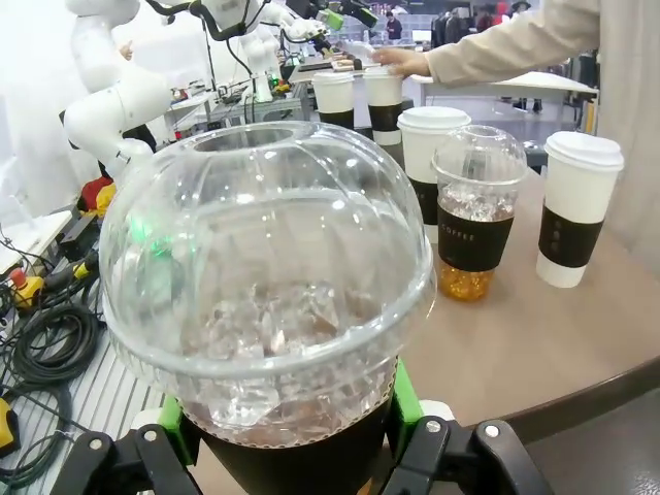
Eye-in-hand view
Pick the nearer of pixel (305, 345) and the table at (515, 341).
The nearer one is pixel (305, 345).

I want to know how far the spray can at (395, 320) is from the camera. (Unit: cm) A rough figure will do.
I'd need a view that shows the spray can, and this one doesn't.

